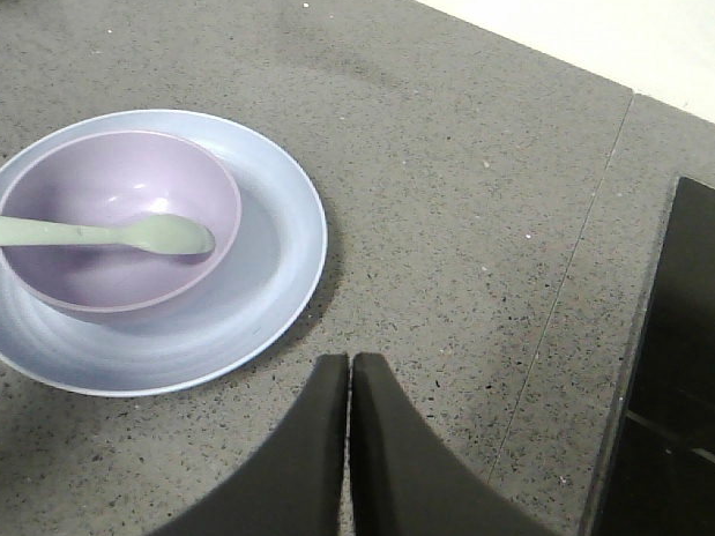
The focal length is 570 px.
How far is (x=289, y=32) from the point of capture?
53.8 centimetres

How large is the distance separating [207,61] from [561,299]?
0.354m

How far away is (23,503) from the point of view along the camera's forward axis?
28.8 centimetres

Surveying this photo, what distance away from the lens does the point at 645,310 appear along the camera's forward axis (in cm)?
40.6

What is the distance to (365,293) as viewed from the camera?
0.381 meters

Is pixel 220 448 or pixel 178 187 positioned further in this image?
pixel 178 187

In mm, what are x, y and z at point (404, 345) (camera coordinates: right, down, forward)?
(30, 49, 363)

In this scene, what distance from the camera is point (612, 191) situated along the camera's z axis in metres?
0.473

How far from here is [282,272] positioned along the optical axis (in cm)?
37.2

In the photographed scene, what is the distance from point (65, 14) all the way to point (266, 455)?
21.93 inches

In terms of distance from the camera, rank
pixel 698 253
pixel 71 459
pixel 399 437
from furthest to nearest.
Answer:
pixel 698 253 → pixel 71 459 → pixel 399 437

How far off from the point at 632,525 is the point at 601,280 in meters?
0.168

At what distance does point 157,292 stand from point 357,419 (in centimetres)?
28.7

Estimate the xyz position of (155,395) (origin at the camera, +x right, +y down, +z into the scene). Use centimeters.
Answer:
(-11.4, 7.2, 32.6)

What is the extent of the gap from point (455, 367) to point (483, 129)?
0.760 ft

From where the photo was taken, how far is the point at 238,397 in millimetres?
331

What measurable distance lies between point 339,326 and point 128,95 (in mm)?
267

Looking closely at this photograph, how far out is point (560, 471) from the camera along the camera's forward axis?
1.093 feet

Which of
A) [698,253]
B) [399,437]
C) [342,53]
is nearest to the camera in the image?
[399,437]

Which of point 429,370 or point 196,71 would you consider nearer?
point 429,370

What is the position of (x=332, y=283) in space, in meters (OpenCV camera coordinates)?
(-0.017, 0.010, 0.382)

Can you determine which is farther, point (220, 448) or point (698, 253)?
point (698, 253)

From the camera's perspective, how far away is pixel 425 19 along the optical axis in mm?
584
